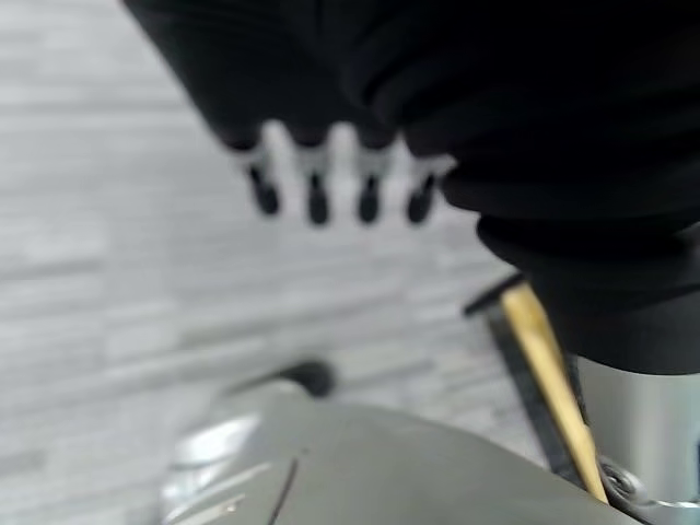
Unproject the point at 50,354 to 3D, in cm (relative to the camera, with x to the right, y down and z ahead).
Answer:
(-44.9, 10.7, 50.2)

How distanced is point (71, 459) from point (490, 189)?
2.028ft

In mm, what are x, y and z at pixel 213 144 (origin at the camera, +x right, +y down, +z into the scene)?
(-302, -289, 722)

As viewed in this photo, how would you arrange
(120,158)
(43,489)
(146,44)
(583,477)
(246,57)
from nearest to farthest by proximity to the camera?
1. (246,57)
2. (43,489)
3. (583,477)
4. (120,158)
5. (146,44)

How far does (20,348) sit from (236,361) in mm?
302

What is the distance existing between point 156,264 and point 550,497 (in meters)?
0.635

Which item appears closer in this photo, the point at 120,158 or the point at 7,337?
the point at 7,337

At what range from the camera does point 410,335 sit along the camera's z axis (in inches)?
25.86

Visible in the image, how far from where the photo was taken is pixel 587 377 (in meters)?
0.140

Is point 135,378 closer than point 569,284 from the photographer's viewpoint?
No

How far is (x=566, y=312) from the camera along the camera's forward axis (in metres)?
0.124

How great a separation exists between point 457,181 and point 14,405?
2.149 feet

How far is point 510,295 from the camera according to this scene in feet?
1.946

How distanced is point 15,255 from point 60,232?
70mm

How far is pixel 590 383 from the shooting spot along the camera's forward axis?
0.461ft

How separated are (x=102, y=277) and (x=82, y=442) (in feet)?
0.819

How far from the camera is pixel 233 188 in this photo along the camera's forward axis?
27.20 inches

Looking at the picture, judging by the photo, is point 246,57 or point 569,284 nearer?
point 246,57

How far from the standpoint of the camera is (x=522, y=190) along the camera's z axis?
0.087 m

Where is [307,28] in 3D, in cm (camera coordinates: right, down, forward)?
(-1.0, -5.3, 7.2)

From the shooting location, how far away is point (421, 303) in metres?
0.692

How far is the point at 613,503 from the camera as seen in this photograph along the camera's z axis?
0.169 meters

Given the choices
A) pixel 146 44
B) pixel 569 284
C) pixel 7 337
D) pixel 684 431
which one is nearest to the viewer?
pixel 569 284
